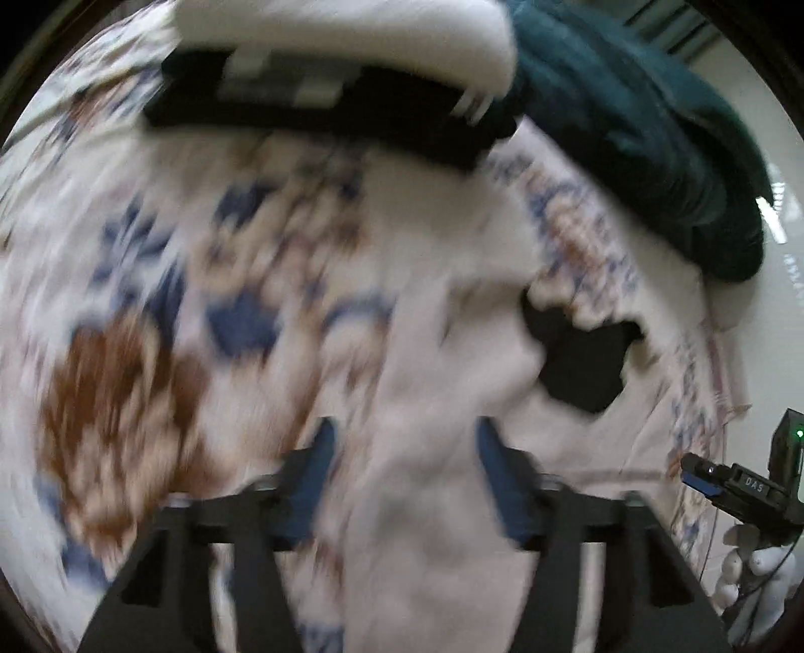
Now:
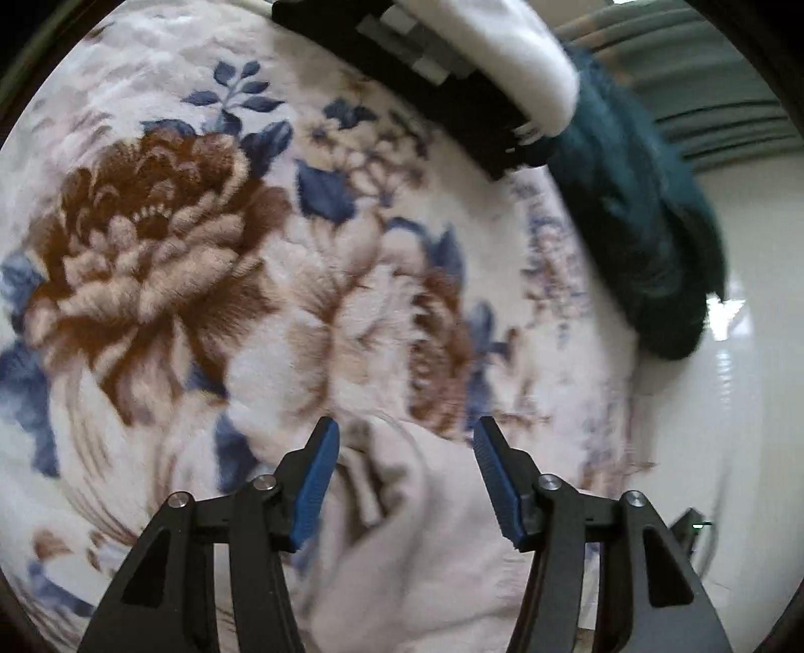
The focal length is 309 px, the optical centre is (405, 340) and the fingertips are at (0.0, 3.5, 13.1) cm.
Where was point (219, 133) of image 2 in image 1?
[122, 316]
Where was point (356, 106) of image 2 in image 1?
[252, 185]
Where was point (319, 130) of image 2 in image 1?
[215, 245]
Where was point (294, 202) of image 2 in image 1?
[208, 357]
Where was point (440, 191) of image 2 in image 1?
[390, 232]
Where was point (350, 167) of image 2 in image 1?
[259, 274]
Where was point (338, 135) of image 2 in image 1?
[237, 239]
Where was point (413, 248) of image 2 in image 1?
[367, 331]
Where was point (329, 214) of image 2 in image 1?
[253, 340]
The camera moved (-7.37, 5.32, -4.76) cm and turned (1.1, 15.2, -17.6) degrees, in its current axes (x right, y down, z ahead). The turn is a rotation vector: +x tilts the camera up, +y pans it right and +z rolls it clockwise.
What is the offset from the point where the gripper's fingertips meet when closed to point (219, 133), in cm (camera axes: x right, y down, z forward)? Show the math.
Match in image 1: (122, 316)
Lens distortion: too large to triangulate
Estimated depth ≈ 12.7 cm
Right of the camera ≈ -11.0 cm
Down from the camera ≈ -12.3 cm
Offset = (right, down, depth) - fingertips = (-11.0, -12.3, 12.7) - (0.0, 3.5, 13.1) = (-11.0, -15.8, -0.4) cm
Between the fingers? no
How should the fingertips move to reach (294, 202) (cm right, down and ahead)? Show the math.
Match in image 1: (208, 357)
Lens distortion: too large to triangulate
Estimated depth ≈ 16.0 cm
Right of the camera ≈ -6.5 cm
Down from the camera ≈ -8.1 cm
Offset = (right, down, depth) - fingertips = (-6.5, -8.1, 16.0) - (0.0, 3.5, 13.1) = (-6.5, -11.6, 2.9) cm
Between the fingers? no
